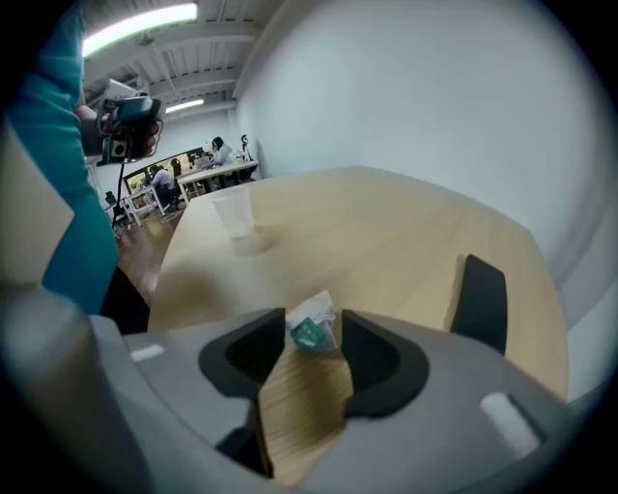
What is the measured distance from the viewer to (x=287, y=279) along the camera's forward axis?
0.549ft

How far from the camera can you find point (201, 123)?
3154 mm

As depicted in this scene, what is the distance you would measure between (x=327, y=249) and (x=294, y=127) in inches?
67.02

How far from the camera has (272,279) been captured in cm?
16.7

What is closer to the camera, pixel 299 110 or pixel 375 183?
pixel 375 183

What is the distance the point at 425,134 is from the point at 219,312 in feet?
3.108

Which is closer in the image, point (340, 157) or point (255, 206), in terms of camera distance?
point (255, 206)

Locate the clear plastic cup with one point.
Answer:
[234, 210]

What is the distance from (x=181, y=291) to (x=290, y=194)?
1.166 feet

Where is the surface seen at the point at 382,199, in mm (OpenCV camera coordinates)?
(196, -116, 367)

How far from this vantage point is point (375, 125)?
27.10 inches

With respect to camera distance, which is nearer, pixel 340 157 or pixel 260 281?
pixel 260 281

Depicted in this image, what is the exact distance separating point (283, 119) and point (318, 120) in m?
0.735

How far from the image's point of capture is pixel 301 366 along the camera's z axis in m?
0.093

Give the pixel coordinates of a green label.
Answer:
(312, 328)

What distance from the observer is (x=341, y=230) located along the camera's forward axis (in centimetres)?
24.8

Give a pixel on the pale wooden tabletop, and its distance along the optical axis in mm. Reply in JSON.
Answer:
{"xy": [386, 241], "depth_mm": 216}

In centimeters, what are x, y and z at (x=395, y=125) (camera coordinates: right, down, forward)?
(45.4, -62.6, 59.6)

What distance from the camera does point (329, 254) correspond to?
200 mm

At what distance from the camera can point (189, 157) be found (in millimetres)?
3570
